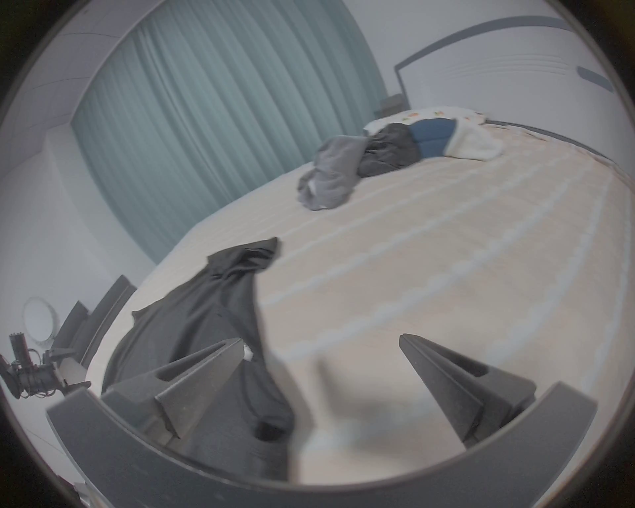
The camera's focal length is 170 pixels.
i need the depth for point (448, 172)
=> 271mm
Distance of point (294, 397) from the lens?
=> 111mm
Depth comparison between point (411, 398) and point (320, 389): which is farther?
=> Point (320, 389)
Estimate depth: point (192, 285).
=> 322mm
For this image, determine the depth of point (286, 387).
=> 120mm
